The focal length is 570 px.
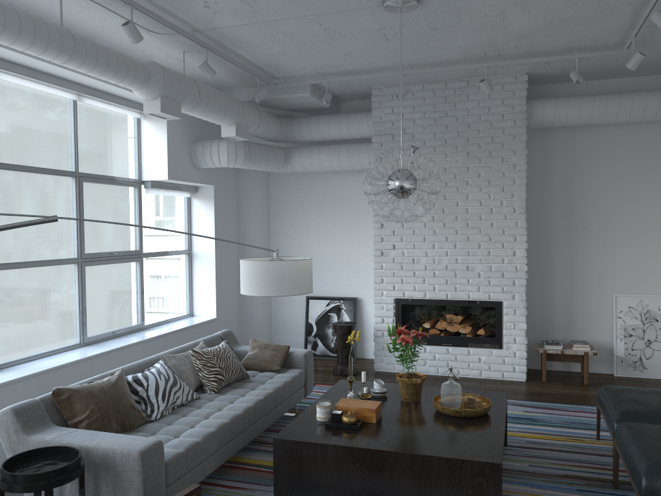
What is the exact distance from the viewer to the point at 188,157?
20.5ft

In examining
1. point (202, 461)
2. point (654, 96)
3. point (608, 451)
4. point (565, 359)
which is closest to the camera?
point (202, 461)

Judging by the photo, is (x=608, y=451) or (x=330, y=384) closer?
(x=608, y=451)

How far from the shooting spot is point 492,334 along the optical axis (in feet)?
20.2

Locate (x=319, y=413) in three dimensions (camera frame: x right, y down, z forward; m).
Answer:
(-0.07, 1.06, 3.68)

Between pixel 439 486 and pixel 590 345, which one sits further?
pixel 590 345

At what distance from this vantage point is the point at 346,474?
3.26 metres

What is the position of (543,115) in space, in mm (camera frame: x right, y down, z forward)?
(2230, -1391, 6001)

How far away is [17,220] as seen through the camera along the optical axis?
20810mm

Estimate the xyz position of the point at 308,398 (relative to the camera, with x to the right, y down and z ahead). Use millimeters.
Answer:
(-207, 1444, 5485)

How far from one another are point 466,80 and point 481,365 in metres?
3.06

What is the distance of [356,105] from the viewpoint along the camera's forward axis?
23.3 ft

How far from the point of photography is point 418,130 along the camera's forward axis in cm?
630

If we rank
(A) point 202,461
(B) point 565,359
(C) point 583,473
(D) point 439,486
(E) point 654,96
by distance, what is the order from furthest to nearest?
(B) point 565,359 → (E) point 654,96 → (C) point 583,473 → (A) point 202,461 → (D) point 439,486

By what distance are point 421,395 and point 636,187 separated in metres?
3.78

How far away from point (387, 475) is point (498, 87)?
4.33m

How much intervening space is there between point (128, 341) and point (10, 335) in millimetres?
17218

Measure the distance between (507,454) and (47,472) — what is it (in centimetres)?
298

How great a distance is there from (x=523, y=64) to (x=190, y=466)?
15.4ft

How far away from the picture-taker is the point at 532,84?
6.41 metres

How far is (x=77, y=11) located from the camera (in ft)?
13.5

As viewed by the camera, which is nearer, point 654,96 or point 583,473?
point 583,473

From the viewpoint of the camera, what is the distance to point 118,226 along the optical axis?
25288 mm
